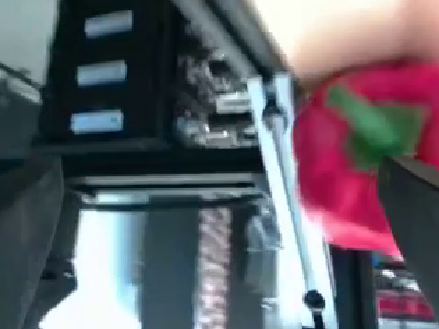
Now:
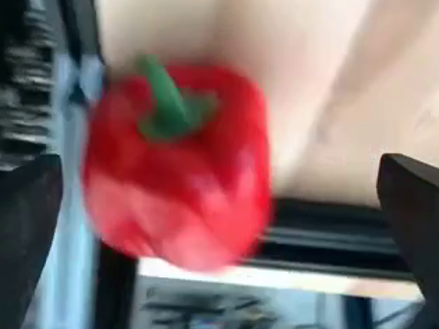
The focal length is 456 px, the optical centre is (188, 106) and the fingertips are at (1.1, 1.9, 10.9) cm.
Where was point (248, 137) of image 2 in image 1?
out of view
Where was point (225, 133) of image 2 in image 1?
out of view
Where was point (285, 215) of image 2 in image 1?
out of view
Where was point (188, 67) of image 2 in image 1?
[387, 77]
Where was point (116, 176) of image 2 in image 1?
[339, 216]
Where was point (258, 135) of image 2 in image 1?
out of view
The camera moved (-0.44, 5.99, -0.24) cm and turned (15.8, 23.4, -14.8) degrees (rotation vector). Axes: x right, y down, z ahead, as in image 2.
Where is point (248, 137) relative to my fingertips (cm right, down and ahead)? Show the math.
Match in image 1: out of view, so can't triangulate
Estimated depth ~ 15.4 cm
Right of the camera = (x - centre x) * depth / focal length = (248 - 188) * 15.4 / 456 = 2.0 cm
Down from the camera = (y - centre y) * depth / focal length = (137 - 106) * 15.4 / 456 = 1.0 cm
Offset = (right, down, depth) - fingertips = (2.0, 1.0, 15.4) - (1.1, 1.9, 10.9) = (0.9, -0.9, 4.5) cm
Between the fingers? no
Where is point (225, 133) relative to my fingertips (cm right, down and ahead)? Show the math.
Match in image 1: out of view, so can't triangulate
Estimated depth ~ 15.2 cm
Right of the camera = (x - centre x) * depth / focal length = (225 - 188) * 15.2 / 456 = 1.2 cm
Down from the camera = (y - centre y) * depth / focal length = (133 - 106) * 15.2 / 456 = 0.9 cm
Offset = (right, down, depth) - fingertips = (1.2, 0.9, 15.2) - (1.1, 1.9, 10.9) = (0.1, -1.0, 4.3) cm
Between the fingers? no
